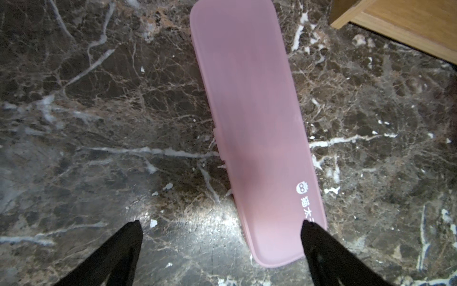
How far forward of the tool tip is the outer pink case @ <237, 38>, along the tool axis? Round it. Around 9 cm.
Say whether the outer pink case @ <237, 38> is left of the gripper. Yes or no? No.
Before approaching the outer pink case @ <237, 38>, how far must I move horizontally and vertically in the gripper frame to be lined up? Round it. 1 cm right, 10 cm up.
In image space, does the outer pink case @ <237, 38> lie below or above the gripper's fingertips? Above.
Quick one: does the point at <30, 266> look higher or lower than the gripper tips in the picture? Lower.
